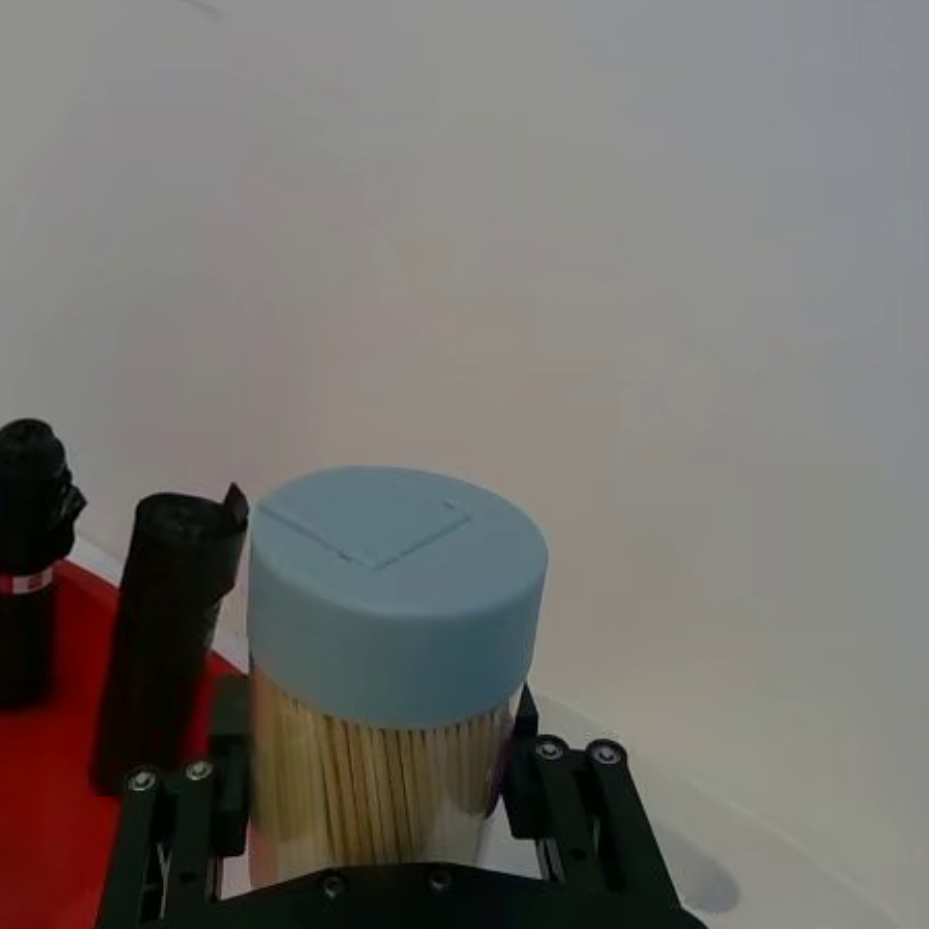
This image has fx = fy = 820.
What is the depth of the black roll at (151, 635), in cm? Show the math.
Real span ≈ 4.3 cm
Edges: (113, 627), (207, 647)
Apparent span = √((207 - 113)² + (647 - 627)²) = 96 px
Depth = focal length × real span / apparent span = 820 × 4.3 / 96 = 36.7 cm
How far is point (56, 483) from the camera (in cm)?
37.6
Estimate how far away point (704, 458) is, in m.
0.354
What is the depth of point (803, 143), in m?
0.302
